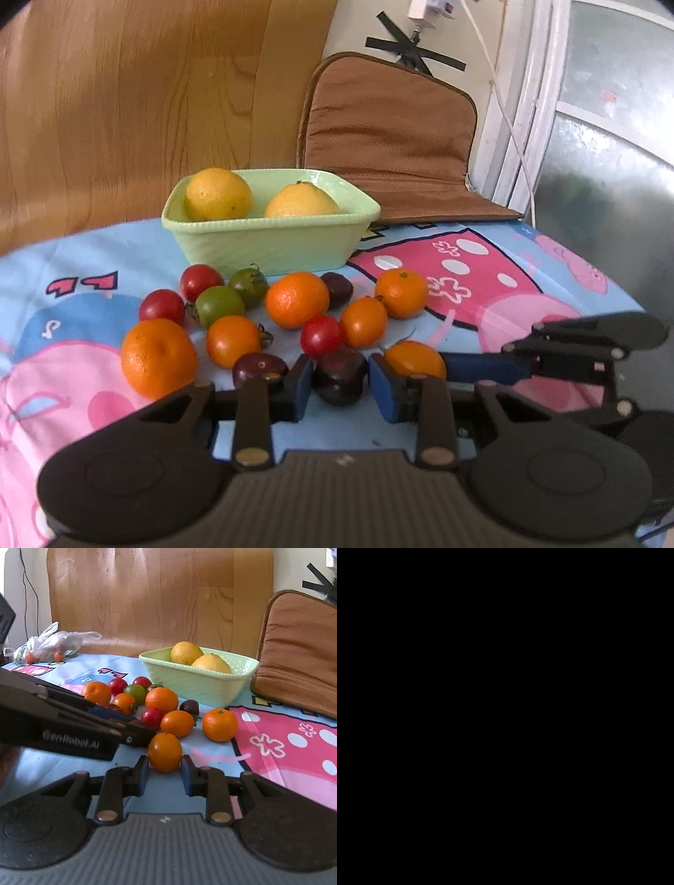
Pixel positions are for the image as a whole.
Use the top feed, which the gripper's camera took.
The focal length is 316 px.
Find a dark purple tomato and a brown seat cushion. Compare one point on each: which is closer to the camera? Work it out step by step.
Dark purple tomato: at (339, 375), depth ≈ 14.2 cm
Brown seat cushion: at (388, 139), depth ≈ 46.5 cm
Compare the depths: 14.2 < 46.5
Closer: dark purple tomato
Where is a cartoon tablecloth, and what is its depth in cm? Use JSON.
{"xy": [484, 274], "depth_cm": 29.1}
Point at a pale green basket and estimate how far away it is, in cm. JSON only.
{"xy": [270, 240], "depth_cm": 21.3}
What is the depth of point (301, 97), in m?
0.375
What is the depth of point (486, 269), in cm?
30.1
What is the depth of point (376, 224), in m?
0.350
